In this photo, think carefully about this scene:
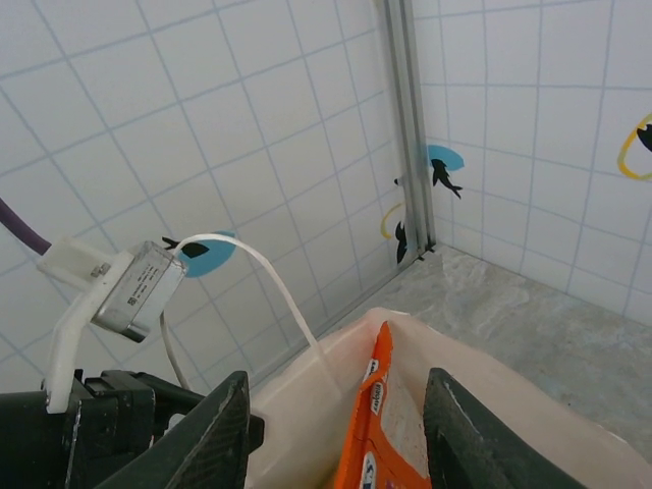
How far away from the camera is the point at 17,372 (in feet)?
1.39

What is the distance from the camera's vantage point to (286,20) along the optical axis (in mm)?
476

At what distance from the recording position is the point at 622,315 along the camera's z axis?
0.54 meters

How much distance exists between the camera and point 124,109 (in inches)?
15.91

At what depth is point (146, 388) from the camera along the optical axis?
16.6 centimetres

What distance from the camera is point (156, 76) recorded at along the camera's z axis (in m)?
0.41

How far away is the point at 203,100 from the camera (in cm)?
44.9

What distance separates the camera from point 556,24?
1.389 ft

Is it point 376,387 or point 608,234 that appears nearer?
point 376,387

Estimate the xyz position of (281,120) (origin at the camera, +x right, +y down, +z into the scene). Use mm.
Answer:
(-63, -162, 518)

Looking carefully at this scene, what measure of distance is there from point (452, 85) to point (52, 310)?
0.57 metres

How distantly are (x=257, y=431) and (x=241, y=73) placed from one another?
0.40 m

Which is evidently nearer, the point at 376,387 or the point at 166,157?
the point at 376,387

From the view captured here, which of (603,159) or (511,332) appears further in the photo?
(511,332)

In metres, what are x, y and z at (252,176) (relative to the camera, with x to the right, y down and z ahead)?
(-0.101, -0.089, 0.519)

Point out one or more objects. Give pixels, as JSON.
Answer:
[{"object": "string handle", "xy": [291, 305]}]

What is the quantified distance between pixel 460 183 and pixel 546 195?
139 mm

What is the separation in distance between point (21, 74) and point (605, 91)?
0.57m
